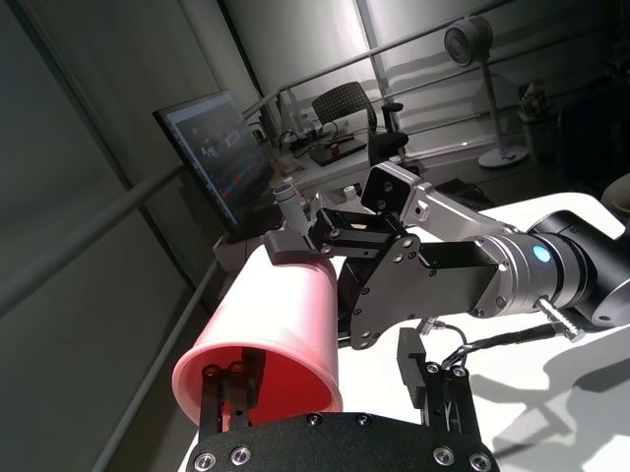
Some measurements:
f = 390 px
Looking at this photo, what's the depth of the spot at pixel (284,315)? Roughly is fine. 0.15 m
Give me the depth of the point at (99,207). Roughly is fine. 1.18 m
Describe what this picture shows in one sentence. In a tilted view of a dim room, a black and silver robot arm's gripper holds a pink, open-ended container above a white surface, while another gripper's black fingers reach in from the bottom edge, with one inside the container.
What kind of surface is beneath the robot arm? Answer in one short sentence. It is a bright white, flat surface with shadows cast on it.
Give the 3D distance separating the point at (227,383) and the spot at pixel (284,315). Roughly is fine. 0.03 m
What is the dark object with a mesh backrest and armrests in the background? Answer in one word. Chair
